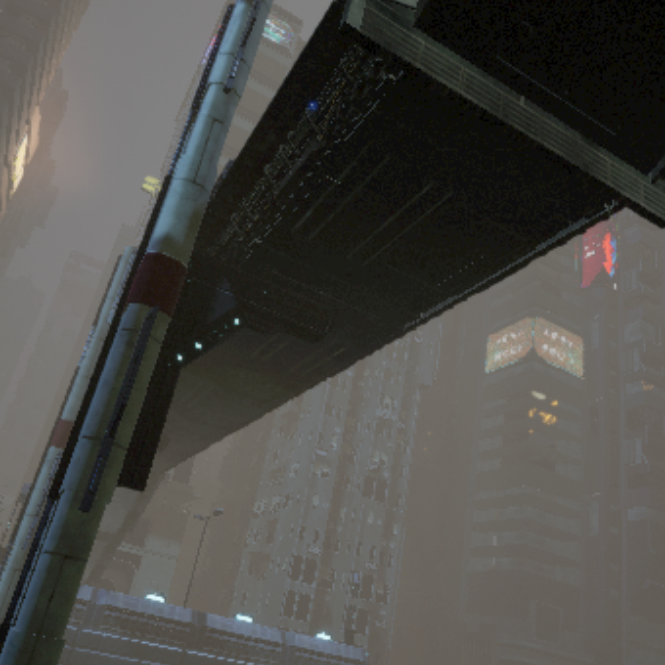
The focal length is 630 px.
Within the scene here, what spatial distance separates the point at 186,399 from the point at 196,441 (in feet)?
16.1

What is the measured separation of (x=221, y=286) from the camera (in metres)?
12.9

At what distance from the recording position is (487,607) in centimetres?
6892

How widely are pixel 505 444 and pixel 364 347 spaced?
66855mm

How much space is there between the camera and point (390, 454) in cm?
6241

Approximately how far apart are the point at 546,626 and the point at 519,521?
10939 mm

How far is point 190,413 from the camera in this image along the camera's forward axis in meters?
22.7

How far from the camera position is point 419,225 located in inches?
436

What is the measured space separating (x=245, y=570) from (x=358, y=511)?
45.1 feet

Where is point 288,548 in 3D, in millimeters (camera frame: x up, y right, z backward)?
(-19312, -4016, -54554)

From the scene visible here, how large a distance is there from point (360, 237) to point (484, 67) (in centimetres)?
393

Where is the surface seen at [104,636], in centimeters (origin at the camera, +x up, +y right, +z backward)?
(-1652, -1239, -3248)

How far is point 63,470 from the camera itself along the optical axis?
10.3m

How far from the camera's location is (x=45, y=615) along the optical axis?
28.5 feet

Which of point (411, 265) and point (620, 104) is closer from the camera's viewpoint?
point (620, 104)

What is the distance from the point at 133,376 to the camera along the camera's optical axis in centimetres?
972

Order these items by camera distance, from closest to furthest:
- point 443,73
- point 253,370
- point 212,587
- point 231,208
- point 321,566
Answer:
point 443,73 → point 231,208 → point 253,370 → point 321,566 → point 212,587

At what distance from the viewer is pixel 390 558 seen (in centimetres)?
6033

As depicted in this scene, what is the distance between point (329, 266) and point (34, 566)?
7.61 m

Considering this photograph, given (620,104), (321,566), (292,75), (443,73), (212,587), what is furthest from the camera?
(212,587)

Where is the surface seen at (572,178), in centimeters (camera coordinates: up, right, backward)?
(223, 350, -956)

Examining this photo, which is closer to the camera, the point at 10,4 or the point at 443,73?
the point at 443,73

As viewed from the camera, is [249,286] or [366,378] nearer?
[249,286]
